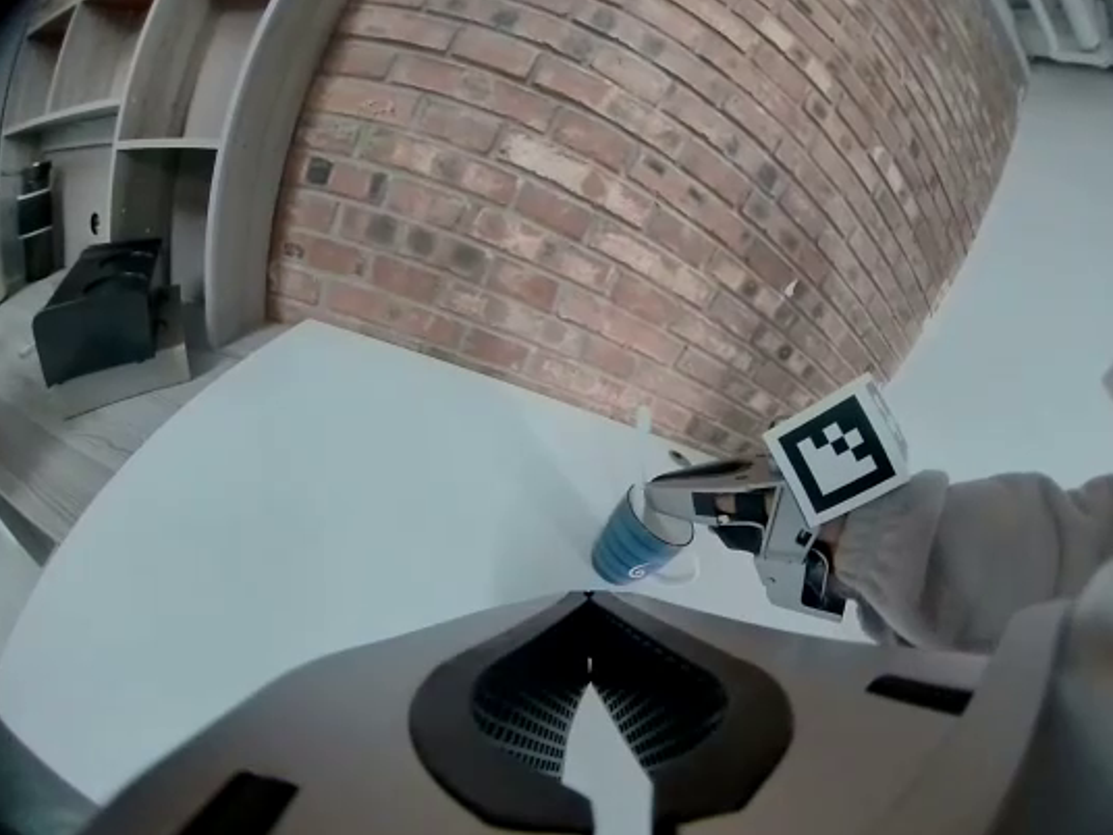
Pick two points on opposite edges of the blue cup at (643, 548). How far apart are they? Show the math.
True size ≈ 6.6 cm
Endpoints: (607, 523), (667, 564)
Size in the image = √((667 − 607)² + (564 − 523)²) = 73 px
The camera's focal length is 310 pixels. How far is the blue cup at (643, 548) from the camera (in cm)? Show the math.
Distance from the camera = focal length × true size ÷ size in the image = 310 × 6.6 ÷ 73 = 28.0 cm
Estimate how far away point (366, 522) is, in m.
0.238
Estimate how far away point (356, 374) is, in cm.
36.5
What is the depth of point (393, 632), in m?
0.187
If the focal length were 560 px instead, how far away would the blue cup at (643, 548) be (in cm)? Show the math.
Distance from the camera = focal length × true size ÷ size in the image = 560 × 6.6 ÷ 73 = 50.6 cm
